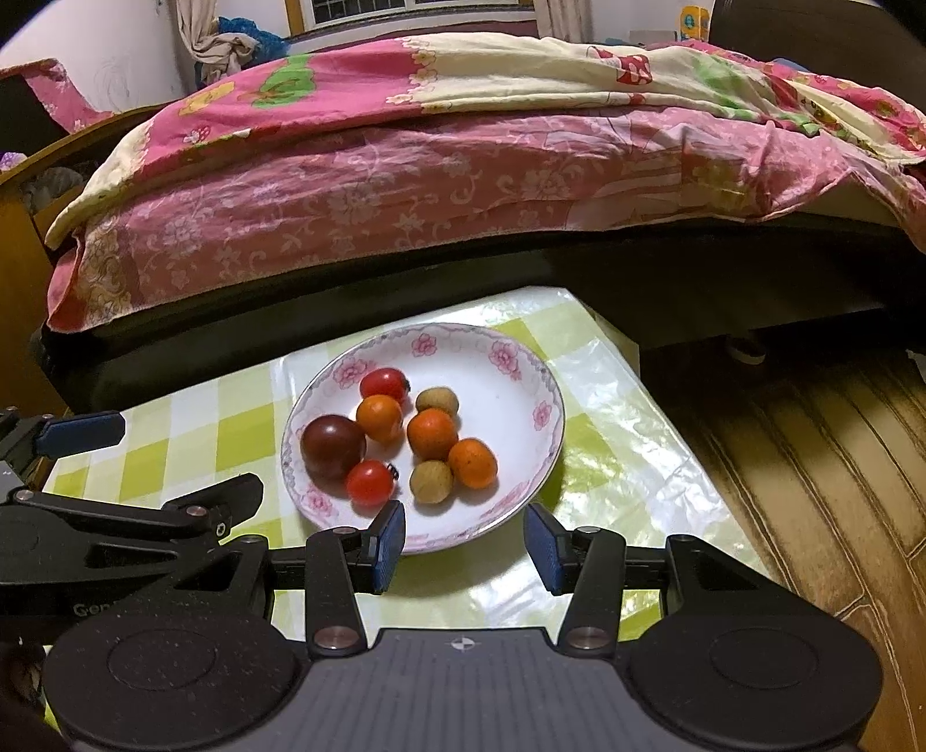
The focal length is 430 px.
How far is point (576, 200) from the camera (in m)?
0.34
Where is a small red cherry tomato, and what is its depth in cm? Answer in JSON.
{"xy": [370, 483], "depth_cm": 24.4}
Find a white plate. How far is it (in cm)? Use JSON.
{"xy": [509, 376], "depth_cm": 30.0}
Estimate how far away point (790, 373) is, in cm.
65.5
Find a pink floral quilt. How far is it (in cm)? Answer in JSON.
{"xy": [440, 155], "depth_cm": 30.8}
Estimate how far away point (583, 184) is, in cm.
32.9
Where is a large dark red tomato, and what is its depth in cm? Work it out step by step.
Pixel: (333, 446)
Edges: (333, 415), (333, 480)
Size in the image = 480 - 415 = 65 px
True size ~ 4.0 cm
Distance = focal length * true size / size in the image = 430 * 4.0 / 65 = 26.5 cm
